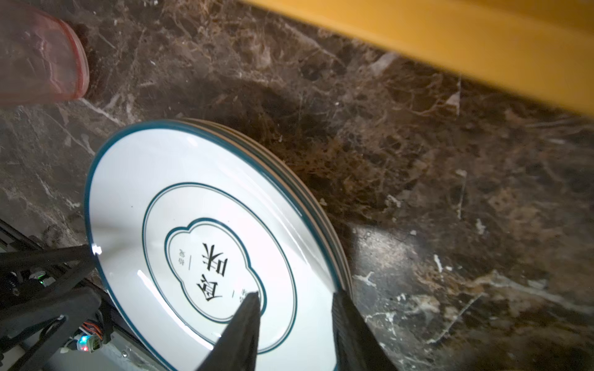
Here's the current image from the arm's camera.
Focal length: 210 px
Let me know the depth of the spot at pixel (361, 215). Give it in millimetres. The camera is 121 mm from the spot at pixel (361, 215).
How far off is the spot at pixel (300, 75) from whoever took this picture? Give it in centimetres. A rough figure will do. Depth: 11 cm.
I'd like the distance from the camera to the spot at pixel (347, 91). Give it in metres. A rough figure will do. The spot at pixel (347, 91) sits about 0.11 m away.
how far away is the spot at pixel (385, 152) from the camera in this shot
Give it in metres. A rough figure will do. 0.11 m, roughly.
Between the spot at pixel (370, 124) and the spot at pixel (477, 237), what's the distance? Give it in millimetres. About 76 mm apart.
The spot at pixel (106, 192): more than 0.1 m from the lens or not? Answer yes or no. yes
